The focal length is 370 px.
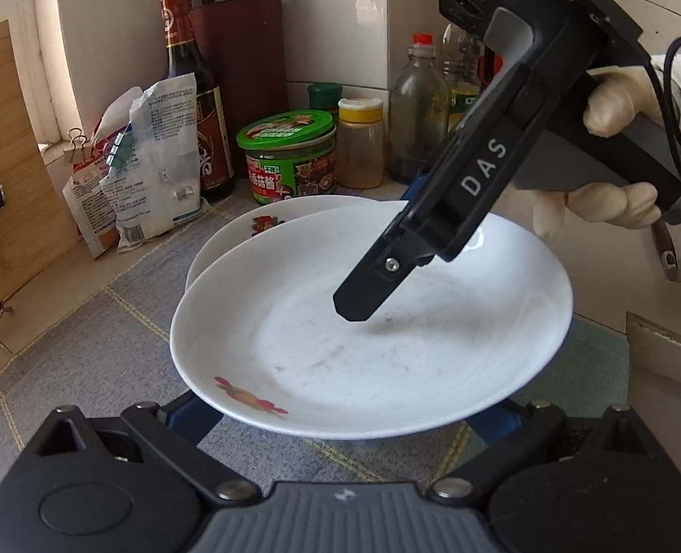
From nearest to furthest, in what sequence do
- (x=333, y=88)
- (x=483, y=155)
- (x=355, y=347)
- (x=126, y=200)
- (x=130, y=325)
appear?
(x=483, y=155)
(x=355, y=347)
(x=130, y=325)
(x=126, y=200)
(x=333, y=88)

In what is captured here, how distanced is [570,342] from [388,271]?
0.18 meters

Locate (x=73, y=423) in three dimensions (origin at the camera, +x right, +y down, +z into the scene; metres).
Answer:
(-0.068, 0.036, 0.070)

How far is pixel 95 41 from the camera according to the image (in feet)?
0.93

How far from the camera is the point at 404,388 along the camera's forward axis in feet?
0.44

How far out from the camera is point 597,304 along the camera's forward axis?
0.26m

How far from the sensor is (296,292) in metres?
0.19

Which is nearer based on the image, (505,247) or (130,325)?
(505,247)

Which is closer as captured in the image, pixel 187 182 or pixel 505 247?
pixel 505 247

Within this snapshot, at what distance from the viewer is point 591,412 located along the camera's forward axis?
0.18 m

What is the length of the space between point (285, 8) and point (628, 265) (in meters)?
0.50

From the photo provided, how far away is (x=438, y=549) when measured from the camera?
0.04 meters

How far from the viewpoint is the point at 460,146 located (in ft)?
0.34

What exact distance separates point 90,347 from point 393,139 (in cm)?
36.2

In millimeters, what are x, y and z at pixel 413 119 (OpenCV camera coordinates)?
(77, -168, 363)

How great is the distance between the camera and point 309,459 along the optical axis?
0.18 meters

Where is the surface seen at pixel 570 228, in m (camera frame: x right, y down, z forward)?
(0.253, -0.056, 0.349)

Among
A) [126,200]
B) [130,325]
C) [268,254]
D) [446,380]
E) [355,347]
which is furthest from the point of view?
[126,200]

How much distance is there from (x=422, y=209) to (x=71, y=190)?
0.36 meters

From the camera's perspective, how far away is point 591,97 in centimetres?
12.3

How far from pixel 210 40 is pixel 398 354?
14.92 inches

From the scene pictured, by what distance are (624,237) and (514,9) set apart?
14.01 inches
